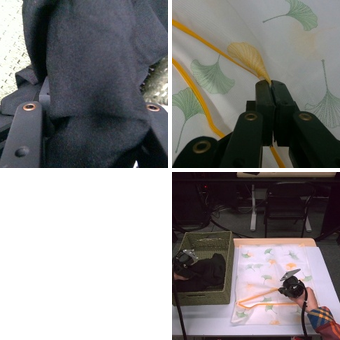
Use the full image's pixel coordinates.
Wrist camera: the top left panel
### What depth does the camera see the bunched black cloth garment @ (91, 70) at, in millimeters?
It's about 67 millimeters away.

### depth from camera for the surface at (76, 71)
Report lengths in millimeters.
Approximately 70 millimeters.

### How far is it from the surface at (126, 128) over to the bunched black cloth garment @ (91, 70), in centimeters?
Somewhere around 2.8 centimeters.

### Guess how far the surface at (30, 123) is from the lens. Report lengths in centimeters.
I'd say 6.4 centimeters.

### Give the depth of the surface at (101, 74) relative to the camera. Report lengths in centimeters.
Maybe 6.6 centimeters.

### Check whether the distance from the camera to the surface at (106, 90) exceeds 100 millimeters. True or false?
False.

